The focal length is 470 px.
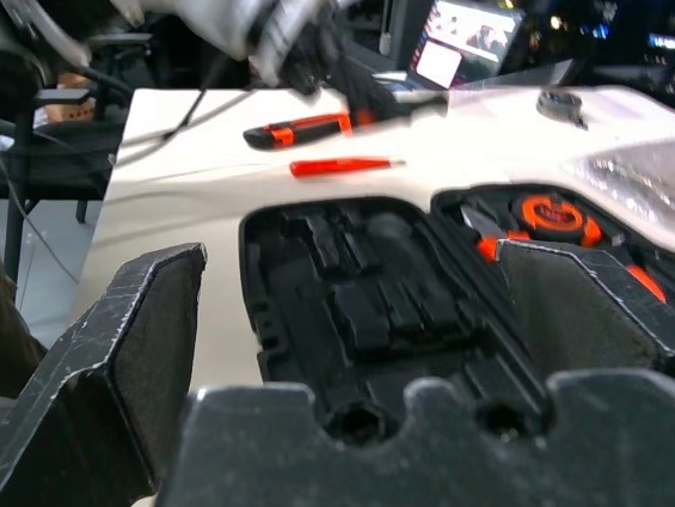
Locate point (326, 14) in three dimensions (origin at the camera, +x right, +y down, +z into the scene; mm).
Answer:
(-7, -147, 286)

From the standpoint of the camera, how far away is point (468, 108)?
2.164 feet

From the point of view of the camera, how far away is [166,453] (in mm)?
68

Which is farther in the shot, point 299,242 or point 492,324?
point 299,242

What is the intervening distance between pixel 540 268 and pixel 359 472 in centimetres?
6.0

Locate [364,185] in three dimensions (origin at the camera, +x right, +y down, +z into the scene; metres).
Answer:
(0.025, -0.064, 0.442)

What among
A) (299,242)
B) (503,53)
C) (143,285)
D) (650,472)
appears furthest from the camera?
(503,53)

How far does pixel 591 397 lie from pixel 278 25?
0.282 meters

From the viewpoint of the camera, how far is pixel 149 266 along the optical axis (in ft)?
0.248

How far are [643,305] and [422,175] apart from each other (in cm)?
41.6

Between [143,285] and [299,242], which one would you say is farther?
[299,242]

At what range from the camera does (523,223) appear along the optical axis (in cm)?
35.6

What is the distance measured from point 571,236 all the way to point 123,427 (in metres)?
0.349

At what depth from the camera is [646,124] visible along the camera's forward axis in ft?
2.163

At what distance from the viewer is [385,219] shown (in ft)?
1.178

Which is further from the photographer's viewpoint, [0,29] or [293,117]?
[293,117]

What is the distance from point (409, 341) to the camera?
260mm

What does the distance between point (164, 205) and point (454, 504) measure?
38.6cm

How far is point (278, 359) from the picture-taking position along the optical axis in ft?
0.776

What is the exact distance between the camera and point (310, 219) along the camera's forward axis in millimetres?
340

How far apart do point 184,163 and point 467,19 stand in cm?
75.9

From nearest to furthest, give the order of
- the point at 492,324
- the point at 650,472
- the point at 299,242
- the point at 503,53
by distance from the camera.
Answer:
1. the point at 650,472
2. the point at 492,324
3. the point at 299,242
4. the point at 503,53

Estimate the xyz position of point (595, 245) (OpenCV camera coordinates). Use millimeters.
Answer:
(186, -6, 346)
